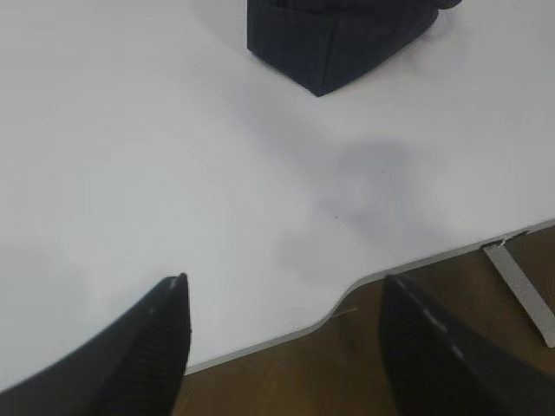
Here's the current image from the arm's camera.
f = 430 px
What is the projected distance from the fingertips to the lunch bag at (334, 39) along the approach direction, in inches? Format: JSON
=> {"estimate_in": 14.3}
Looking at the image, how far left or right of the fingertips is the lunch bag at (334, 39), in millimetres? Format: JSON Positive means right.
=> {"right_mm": 53}
